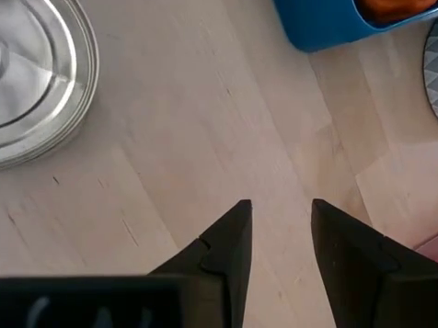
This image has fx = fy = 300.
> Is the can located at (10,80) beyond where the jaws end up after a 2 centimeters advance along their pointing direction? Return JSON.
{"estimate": true}
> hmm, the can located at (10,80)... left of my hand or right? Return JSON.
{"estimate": "left"}
